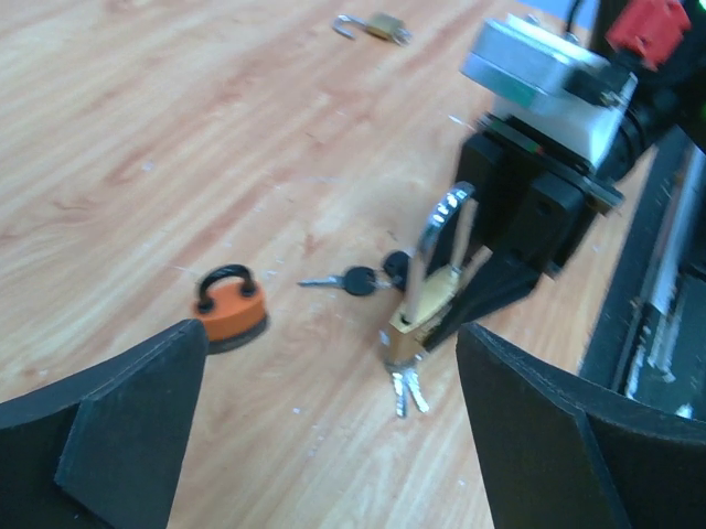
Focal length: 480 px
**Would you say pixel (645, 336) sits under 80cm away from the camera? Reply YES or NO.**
YES

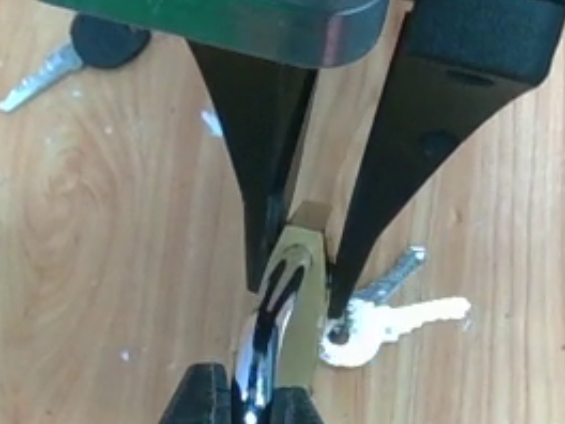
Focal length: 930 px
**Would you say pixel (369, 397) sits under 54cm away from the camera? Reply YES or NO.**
YES

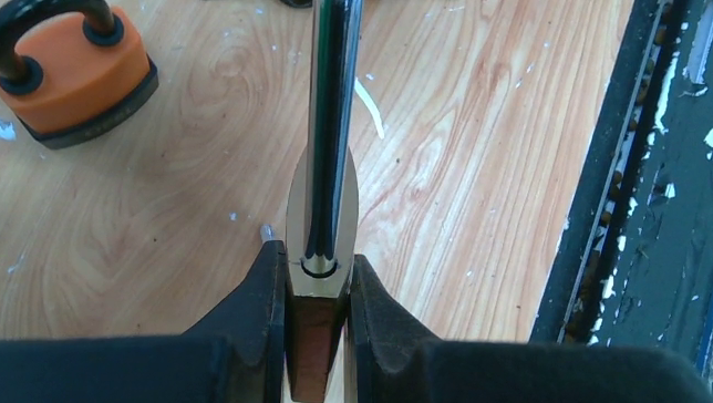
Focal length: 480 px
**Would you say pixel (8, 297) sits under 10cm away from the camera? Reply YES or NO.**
NO

